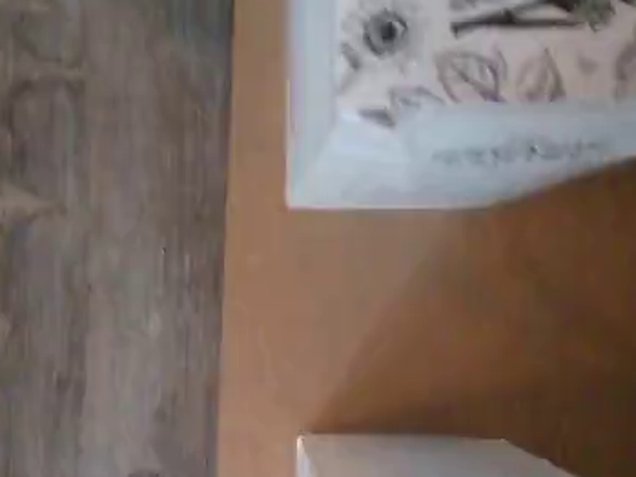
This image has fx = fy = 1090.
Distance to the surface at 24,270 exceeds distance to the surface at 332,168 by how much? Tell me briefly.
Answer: Estimated 0.173 m.
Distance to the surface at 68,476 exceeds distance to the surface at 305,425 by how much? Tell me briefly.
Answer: Estimated 0.062 m.
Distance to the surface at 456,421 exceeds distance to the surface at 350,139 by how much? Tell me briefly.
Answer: Estimated 0.161 m.
